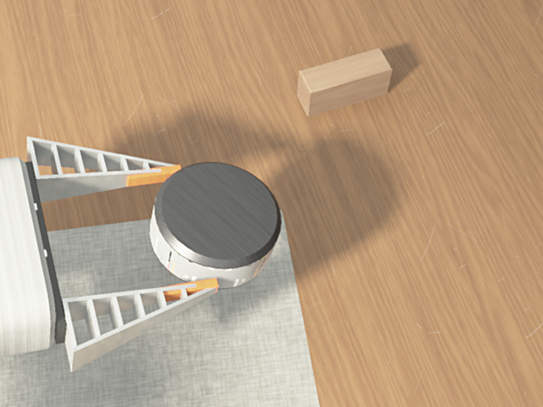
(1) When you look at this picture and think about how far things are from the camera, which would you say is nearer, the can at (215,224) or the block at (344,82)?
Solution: the can
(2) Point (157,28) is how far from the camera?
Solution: 0.830 m
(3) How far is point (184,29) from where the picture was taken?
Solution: 0.831 m
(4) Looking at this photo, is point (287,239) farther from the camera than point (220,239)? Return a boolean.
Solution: true
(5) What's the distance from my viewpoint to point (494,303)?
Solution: 0.696 m
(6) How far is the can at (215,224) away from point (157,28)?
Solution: 0.311 m
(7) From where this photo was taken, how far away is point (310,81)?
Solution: 0.757 m
